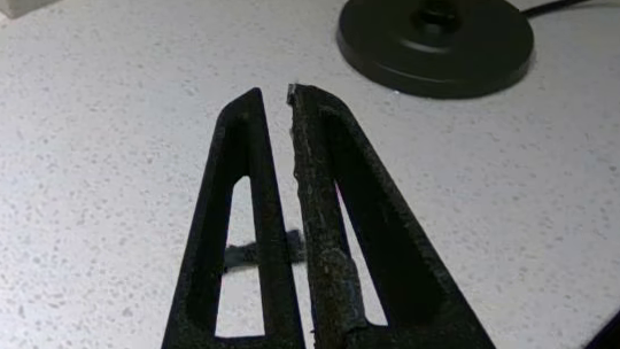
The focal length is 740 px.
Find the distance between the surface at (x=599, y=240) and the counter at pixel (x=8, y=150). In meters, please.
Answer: 0.349 m
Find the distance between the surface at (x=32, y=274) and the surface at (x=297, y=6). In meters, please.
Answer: 0.313 m
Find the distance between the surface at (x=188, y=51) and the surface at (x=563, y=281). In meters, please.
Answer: 0.296 m
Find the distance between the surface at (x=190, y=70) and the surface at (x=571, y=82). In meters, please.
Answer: 0.262 m
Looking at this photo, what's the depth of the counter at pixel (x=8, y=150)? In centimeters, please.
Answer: About 45.0 cm.
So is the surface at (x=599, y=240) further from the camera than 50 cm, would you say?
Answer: no
